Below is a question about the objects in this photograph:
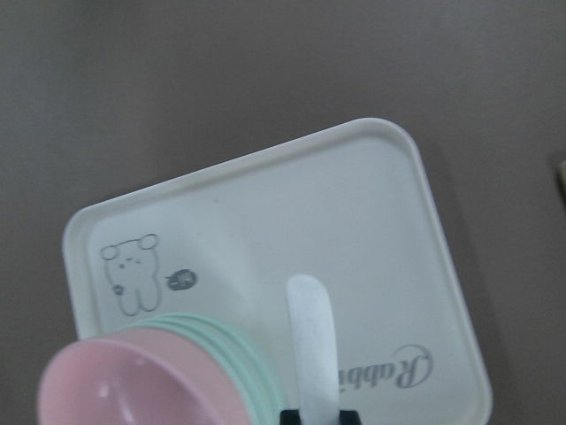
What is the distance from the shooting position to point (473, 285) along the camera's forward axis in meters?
0.262

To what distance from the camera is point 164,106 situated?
345mm

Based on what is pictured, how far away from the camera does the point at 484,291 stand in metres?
0.260

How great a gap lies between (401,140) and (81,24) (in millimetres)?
313

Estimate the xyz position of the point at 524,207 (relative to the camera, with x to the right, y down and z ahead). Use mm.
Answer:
(151, -2, 255)

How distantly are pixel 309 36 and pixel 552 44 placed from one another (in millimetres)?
160

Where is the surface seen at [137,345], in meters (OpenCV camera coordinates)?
(-0.074, 0.068, 0.207)

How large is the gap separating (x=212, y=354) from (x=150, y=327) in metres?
0.040

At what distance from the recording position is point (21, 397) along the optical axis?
379 mm

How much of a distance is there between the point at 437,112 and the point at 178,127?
0.662ft

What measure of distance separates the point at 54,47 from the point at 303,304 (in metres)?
0.366

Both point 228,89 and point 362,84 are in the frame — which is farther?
point 228,89

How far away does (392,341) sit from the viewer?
27.6cm

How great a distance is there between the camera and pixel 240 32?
0.326 m

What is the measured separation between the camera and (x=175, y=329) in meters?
0.230

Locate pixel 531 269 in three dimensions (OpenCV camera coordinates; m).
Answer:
(0.153, 0.036, 0.253)

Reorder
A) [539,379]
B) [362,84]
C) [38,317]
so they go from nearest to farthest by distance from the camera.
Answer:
1. [539,379]
2. [362,84]
3. [38,317]

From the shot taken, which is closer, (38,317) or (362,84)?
(362,84)

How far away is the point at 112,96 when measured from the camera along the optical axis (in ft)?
1.192

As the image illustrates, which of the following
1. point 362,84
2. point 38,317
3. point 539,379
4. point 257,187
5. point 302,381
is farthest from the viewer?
point 38,317

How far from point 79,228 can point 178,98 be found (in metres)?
0.144

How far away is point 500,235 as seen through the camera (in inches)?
10.20

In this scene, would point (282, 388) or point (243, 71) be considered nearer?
point (282, 388)
